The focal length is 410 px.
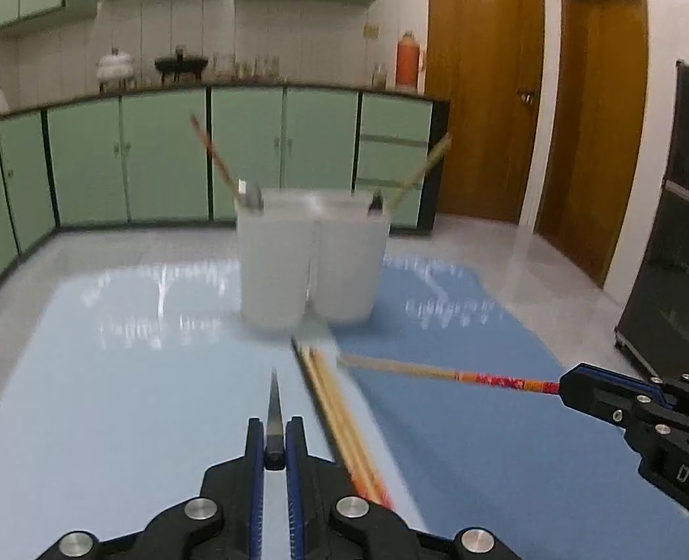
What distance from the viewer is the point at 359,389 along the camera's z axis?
341 millimetres

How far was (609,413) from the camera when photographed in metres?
0.148

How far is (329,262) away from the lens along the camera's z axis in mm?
399

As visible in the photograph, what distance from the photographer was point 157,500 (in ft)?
0.693

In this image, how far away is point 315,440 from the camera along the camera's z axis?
283mm

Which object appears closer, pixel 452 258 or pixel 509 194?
pixel 452 258

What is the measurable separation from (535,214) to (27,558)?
315.9 cm

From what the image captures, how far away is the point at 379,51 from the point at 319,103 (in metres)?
0.772

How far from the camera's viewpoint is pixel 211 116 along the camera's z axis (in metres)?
1.804

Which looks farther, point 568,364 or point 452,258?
point 452,258

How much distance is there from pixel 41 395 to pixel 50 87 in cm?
274.3

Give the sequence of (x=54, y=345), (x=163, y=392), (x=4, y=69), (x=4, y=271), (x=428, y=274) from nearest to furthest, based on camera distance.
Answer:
(x=163, y=392) → (x=54, y=345) → (x=428, y=274) → (x=4, y=271) → (x=4, y=69)

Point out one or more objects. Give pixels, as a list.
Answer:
- red-and-bamboo chopstick (458, 376)

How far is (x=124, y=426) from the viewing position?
261 mm

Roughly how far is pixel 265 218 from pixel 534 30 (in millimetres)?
2958

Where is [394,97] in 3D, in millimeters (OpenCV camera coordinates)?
(277, -912, 1881)

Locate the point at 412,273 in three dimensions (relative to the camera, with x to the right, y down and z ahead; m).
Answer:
(0.095, -0.010, 0.566)

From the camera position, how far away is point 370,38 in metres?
2.195
